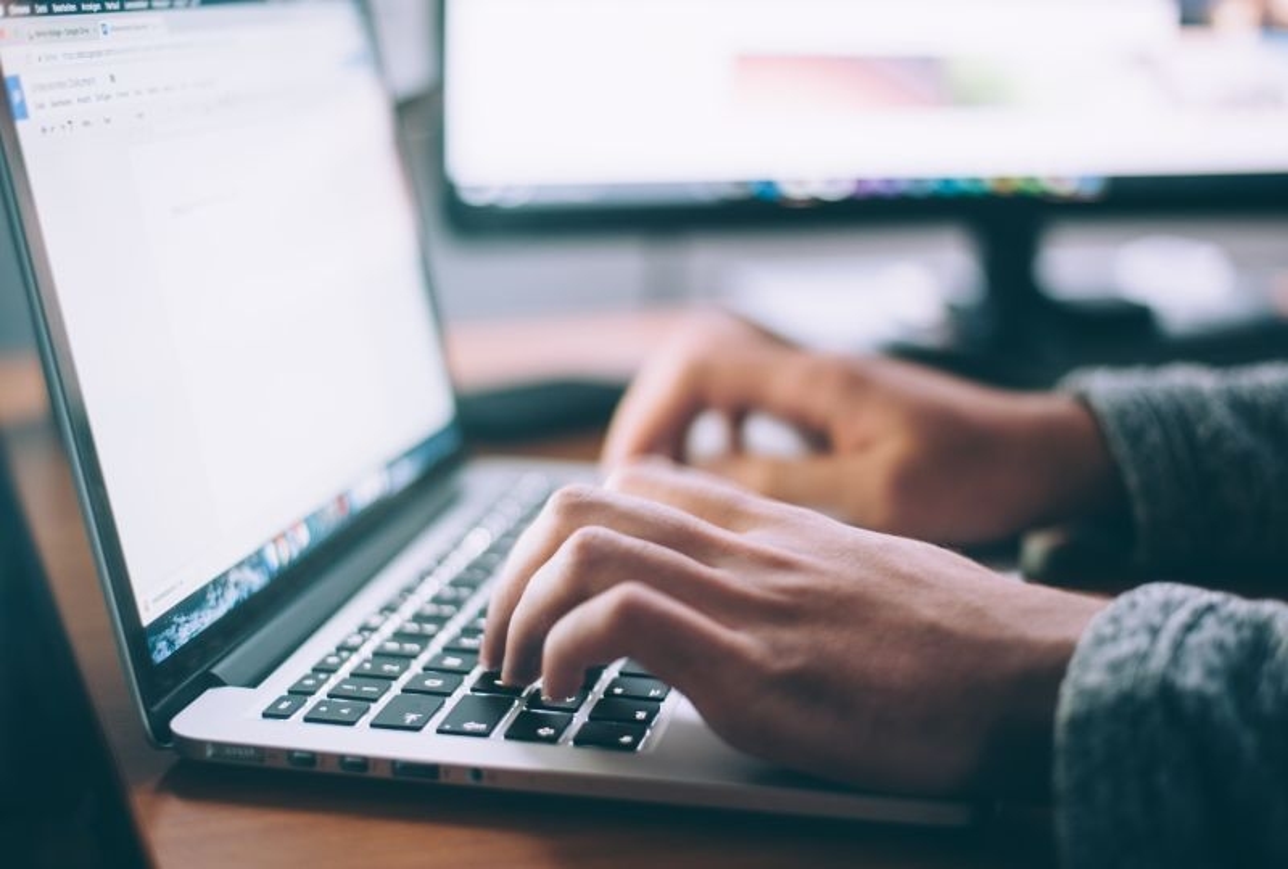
Question: From the keyboard key at (475, 715), how far is the sweater cuff at (1155, 456)? Reply in plain English.
Answer: It comes to 318 mm.

Question: Okay, and how long is the sweater cuff at (1155, 456)? Reply in plain English.
Answer: Around 83 mm long.

Question: What's the depth to the laptop keyboard? Reply in plain English.
Answer: It's roughly 648 mm from the lens.

